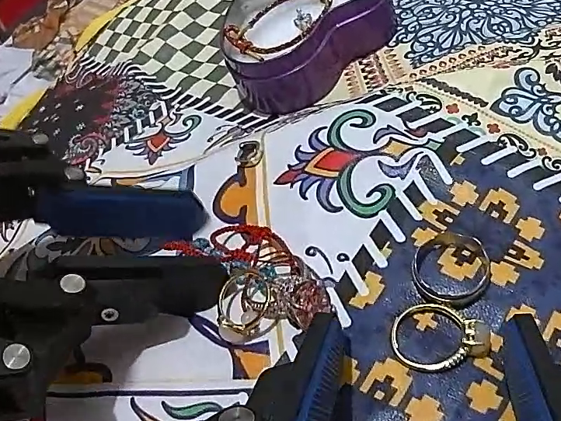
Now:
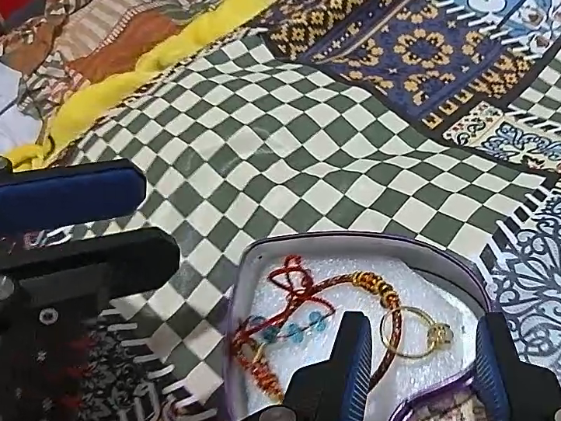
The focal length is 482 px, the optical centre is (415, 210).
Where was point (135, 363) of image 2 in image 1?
[153, 92]
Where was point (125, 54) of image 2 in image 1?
hidden
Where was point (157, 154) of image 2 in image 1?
out of view
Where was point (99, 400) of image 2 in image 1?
[122, 116]
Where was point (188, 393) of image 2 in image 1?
[190, 96]
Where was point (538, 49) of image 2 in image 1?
out of view
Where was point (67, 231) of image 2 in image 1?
[103, 59]
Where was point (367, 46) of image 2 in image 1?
out of view
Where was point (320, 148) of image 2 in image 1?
out of view
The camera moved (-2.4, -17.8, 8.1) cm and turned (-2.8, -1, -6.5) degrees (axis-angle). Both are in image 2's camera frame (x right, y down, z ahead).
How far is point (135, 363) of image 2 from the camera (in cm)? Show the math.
Match in image 1: (153, 92)
Lens distortion: too large to triangulate
Depth ≈ 18.7 cm
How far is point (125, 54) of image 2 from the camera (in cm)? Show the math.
Match in image 1: hidden, so can't triangulate
Depth ≈ 56.0 cm
